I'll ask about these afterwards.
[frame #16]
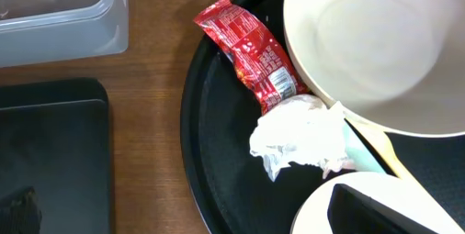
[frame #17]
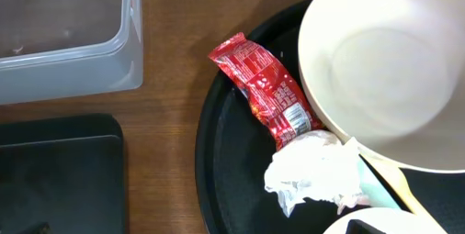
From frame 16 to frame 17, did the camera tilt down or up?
up

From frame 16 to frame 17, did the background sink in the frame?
yes

